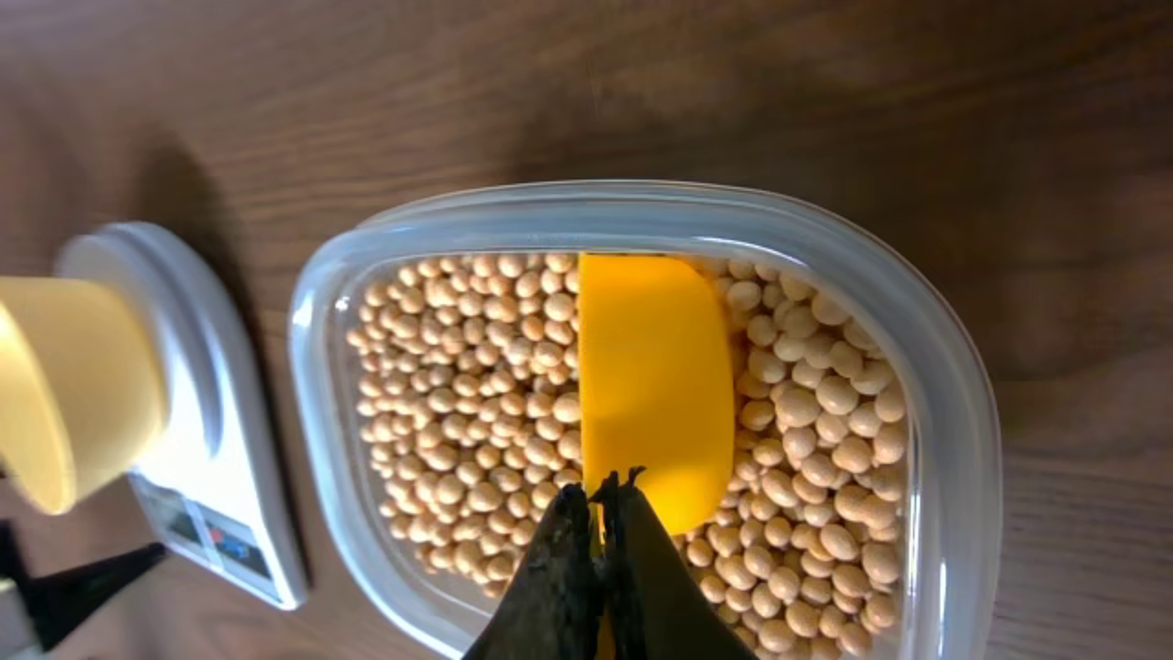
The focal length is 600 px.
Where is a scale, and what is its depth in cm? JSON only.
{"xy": [206, 477], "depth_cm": 33.0}
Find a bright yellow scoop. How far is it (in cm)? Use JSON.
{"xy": [686, 384], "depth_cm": 10.8}
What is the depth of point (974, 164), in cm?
13.4
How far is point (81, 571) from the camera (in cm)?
40.6
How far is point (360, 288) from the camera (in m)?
0.159
